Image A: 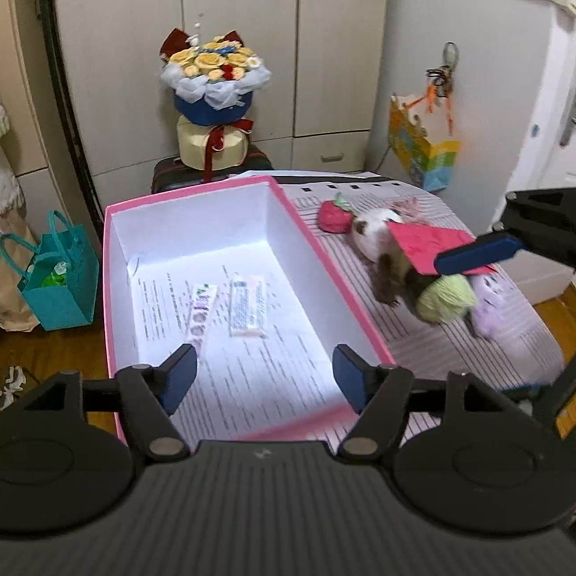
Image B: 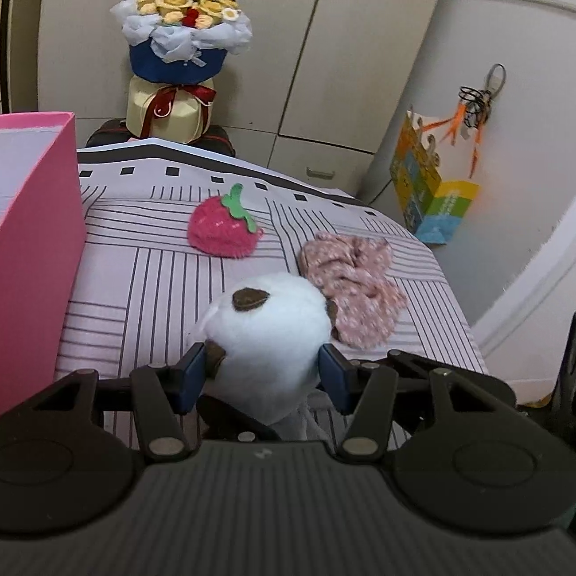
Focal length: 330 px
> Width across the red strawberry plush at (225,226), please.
56 millimetres
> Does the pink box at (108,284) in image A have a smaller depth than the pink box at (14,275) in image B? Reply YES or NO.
NO
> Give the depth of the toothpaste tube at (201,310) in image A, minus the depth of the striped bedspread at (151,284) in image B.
137 millimetres
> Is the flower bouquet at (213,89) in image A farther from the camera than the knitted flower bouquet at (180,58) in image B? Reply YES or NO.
YES
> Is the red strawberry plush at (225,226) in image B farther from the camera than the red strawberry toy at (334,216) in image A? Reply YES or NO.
NO
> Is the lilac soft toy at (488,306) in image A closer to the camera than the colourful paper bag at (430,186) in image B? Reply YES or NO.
YES
